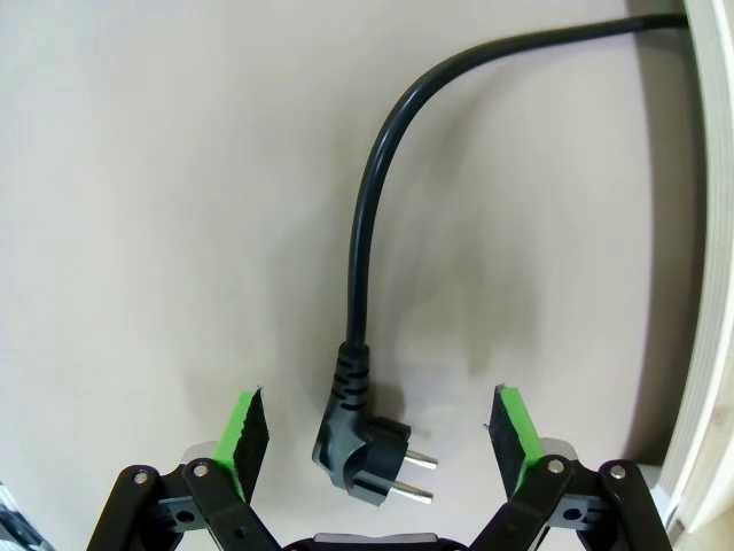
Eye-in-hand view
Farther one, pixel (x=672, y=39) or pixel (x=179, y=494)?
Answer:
Pixel (x=672, y=39)
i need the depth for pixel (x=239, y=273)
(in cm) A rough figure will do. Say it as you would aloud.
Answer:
Fifteen centimetres
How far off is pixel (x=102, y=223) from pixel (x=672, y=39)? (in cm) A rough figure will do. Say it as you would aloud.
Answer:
Twenty-six centimetres
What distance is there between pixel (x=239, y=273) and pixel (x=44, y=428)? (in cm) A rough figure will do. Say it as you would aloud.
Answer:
Fifteen centimetres
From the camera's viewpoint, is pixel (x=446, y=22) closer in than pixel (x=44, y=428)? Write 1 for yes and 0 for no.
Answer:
1
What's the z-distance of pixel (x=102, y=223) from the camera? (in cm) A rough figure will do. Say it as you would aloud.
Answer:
Fourteen centimetres
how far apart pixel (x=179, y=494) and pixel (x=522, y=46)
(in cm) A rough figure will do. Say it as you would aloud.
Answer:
Eighteen centimetres
